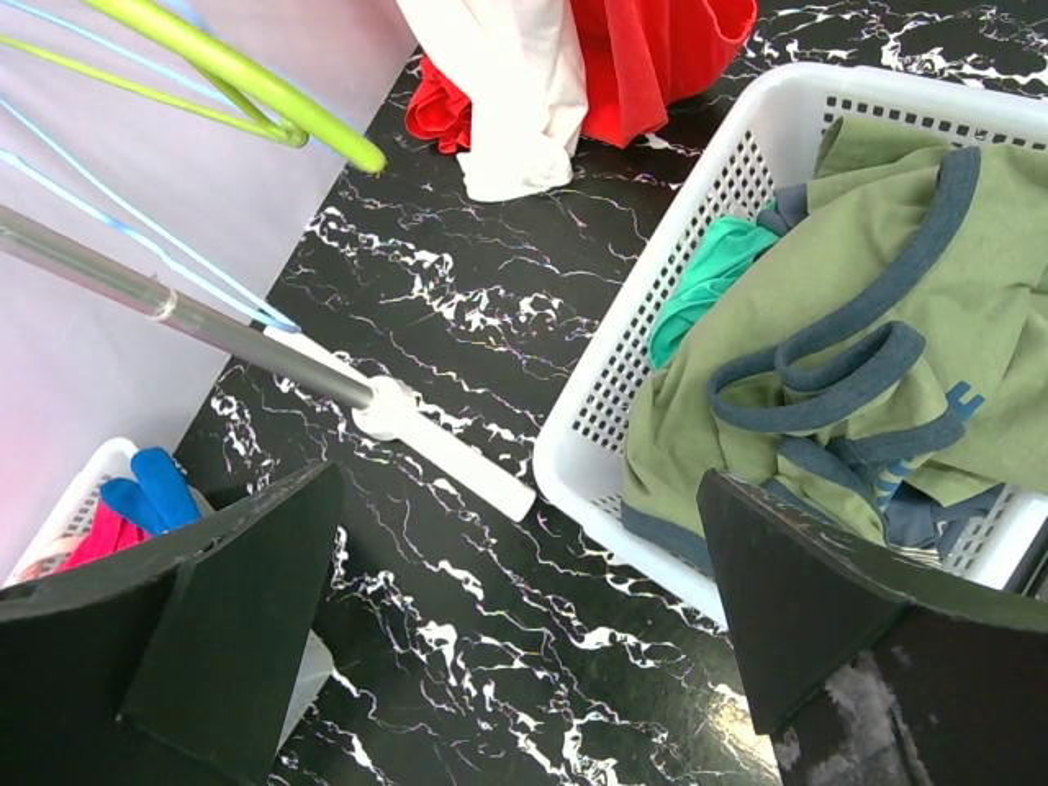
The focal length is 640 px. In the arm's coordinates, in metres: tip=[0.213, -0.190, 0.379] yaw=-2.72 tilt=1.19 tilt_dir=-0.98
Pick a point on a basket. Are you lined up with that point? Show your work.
Basket: pixel (762, 148)
Where the gripper would land, going straight down: (718, 559)
Error right in the picture ≈ 0.063 m
Error up in the picture ≈ 0.290 m
Picture right, in the arm's axes = (cos(yaw), sin(yaw)) = (cos(-2.72), sin(-2.72)) = (-0.912, -0.409)
Picture up, in the arm's axes = (-sin(yaw), cos(yaw)) = (0.409, -0.912)
Move = error right × picture right + error up × picture up = 0.063 × (-0.912, -0.409) + 0.290 × (0.409, -0.912) = (0.061, -0.290) m
Target = tip + move = (0.213, -0.190) + (0.061, -0.290) = (0.274, -0.480) m
Length of the move = √(0.061² + (-0.290)²) = 0.296 m
Lined up (within 0.02 m)? 0.296 ≥ 0.02, so no
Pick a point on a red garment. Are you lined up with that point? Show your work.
Red garment: pixel (652, 53)
Where the gripper would land, going straight down: (718, 559)
Error right in the picture ≈ -0.005 m
Error up in the picture ≈ 0.358 m
Picture right, in the arm's axes = (cos(yaw), sin(yaw)) = (cos(-2.72), sin(-2.72)) = (-0.912, -0.409)
Picture up, in the arm's axes = (-sin(yaw), cos(yaw)) = (0.409, -0.912)
Move = error right × picture right + error up × picture up = -0.005 × (-0.912, -0.409) + 0.358 × (0.409, -0.912) = (0.151, -0.324) m
Target = tip + move = (0.213, -0.190) + (0.151, -0.324) = (0.364, -0.514) m
Length of the move = √(0.151² + (-0.324)²) = 0.357 m
Lined up (within 0.02 m)? 0.357 ≥ 0.02, so no
